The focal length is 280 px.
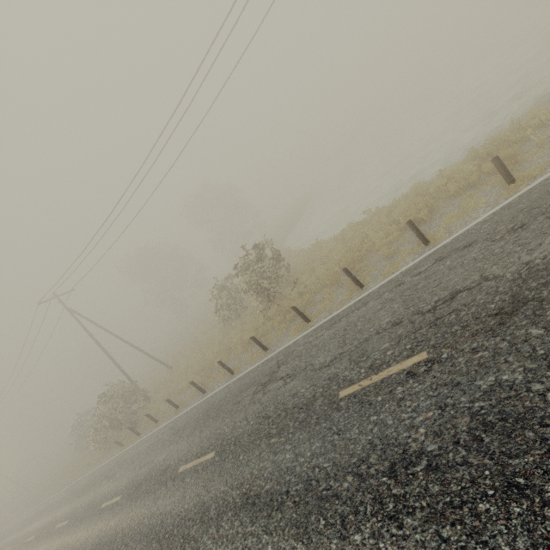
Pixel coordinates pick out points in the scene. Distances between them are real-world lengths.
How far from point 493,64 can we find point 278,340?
24.8 m

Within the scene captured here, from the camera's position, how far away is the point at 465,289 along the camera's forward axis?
5949 millimetres

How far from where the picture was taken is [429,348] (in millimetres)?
5543

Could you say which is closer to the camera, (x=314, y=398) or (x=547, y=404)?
(x=547, y=404)

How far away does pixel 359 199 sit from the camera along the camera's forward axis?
20.7 meters

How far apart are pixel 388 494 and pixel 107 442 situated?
2647cm

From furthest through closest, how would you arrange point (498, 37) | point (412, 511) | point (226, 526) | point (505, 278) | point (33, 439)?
point (33, 439), point (498, 37), point (226, 526), point (505, 278), point (412, 511)

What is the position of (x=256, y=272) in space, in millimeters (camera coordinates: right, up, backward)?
(-1030, 120, -15328)

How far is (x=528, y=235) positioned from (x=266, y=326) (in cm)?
1055

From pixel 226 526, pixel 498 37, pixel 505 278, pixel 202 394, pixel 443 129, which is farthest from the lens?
pixel 498 37

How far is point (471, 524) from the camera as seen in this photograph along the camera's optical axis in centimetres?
335

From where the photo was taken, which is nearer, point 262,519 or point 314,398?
point 262,519

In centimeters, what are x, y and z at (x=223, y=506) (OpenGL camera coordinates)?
(-130, -578, -687)

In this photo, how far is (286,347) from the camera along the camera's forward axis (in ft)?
35.3

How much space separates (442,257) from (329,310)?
441 cm

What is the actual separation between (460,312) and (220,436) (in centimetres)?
836

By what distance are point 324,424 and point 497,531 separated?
11.3 ft

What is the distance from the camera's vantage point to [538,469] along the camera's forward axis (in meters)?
3.24

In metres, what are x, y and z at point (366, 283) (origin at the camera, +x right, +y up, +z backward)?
(3.29, -0.29, -9.90)

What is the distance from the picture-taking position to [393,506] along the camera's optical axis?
409cm

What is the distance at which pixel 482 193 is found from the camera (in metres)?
8.51

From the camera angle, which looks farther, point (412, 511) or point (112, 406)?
point (112, 406)

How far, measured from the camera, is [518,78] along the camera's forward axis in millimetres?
13984
